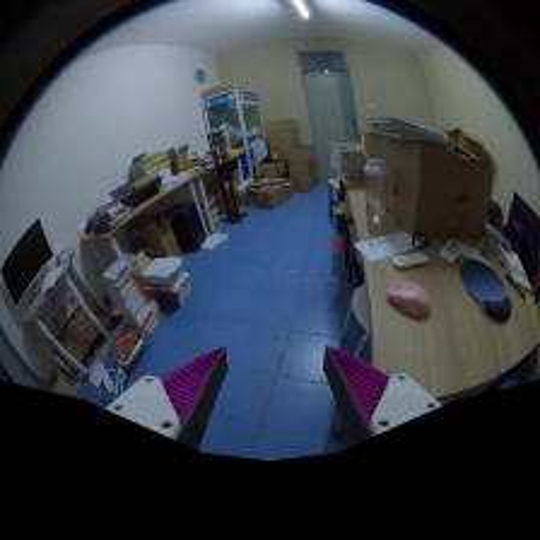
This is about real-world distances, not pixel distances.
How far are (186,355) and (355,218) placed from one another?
1178mm

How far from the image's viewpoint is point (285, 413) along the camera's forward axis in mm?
825

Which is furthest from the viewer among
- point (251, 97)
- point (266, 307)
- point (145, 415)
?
point (251, 97)

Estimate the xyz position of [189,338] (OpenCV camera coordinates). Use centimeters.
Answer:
(-53.1, 45.3, 125.9)

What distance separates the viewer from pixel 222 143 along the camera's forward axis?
2202 mm

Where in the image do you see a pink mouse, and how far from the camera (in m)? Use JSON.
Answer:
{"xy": [408, 300], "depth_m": 0.348}

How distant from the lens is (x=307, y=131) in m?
3.078

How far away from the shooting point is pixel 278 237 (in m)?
2.105

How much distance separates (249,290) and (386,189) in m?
1.190

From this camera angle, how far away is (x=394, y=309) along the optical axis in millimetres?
369

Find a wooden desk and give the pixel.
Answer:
(447, 343)

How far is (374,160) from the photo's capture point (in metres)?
0.541

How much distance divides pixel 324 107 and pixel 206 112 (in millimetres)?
1983

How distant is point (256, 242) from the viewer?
6.874 ft

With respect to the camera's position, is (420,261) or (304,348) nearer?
(420,261)

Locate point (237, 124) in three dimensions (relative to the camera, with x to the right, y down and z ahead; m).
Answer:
(-0.514, -2.264, 2.687)

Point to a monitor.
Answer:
(524, 237)

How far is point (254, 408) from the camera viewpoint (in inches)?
33.94

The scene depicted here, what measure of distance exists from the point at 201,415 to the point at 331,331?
46.76 inches
